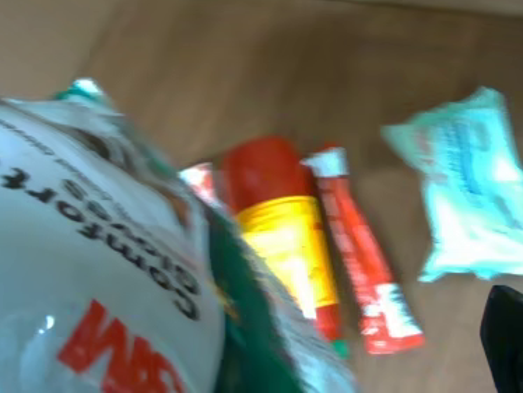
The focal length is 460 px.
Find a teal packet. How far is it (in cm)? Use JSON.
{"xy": [453, 141], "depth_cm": 29.7}
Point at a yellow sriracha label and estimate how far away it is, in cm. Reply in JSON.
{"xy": [278, 223], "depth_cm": 30.4}
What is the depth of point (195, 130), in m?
0.422
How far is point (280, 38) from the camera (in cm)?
43.2
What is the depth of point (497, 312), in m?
0.089
